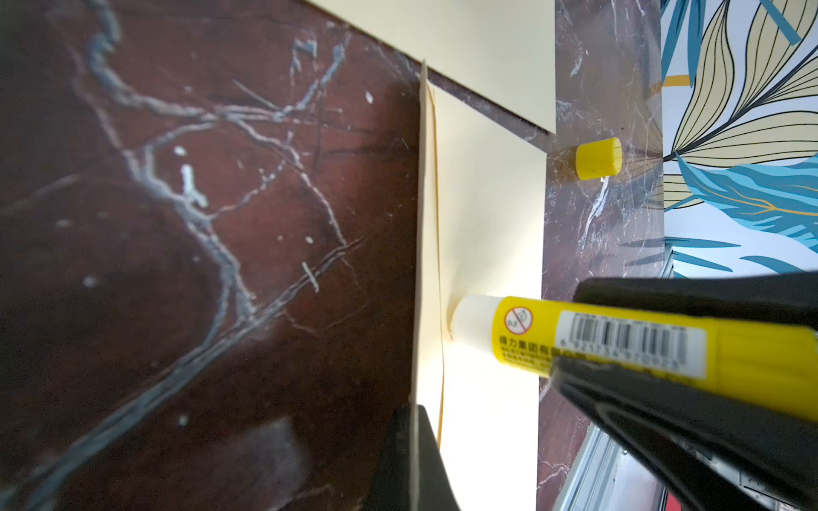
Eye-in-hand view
[INFO] the envelope seen at (481, 187) side relative to gripper (left/right): Right
[INFO] measured depth of the envelope seen at (481, 187): 5 in
[INFO] tool tip to the yellow cap: 9 in
